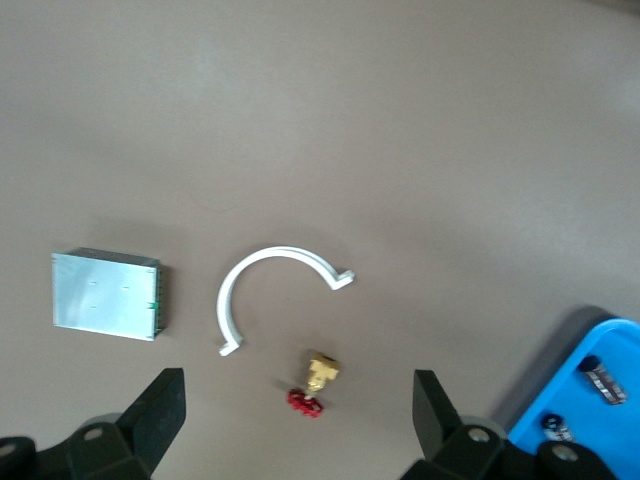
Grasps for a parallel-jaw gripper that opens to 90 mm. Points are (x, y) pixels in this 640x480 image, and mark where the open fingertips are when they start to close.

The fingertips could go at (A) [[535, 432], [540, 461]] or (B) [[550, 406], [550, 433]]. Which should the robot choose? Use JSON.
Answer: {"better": "B", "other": "misses"}

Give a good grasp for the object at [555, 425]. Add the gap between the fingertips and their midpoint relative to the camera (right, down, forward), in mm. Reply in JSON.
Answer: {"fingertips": [[525, 419], [577, 421]], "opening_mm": 68, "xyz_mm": [306, 237, 516]}

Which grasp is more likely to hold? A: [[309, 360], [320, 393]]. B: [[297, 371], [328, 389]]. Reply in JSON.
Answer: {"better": "B", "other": "too_narrow"}

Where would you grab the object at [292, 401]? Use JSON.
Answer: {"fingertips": [[300, 372], [329, 385]]}

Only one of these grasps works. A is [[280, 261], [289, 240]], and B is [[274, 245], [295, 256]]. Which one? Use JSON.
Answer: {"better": "A", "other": "too_narrow"}

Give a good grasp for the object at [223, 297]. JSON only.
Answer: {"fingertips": [[245, 248], [258, 267]]}

